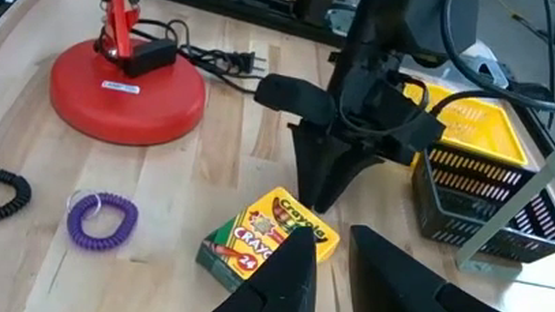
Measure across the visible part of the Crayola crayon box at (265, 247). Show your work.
Physical size ≈ 9.7 cm
Opposite edges: (220, 281), (311, 214)
Size in pixels = √((311 - 220)² + (281 - 214)²) = 113 px
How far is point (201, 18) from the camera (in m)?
0.614
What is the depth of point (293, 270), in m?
0.080
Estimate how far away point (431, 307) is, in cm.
6.7
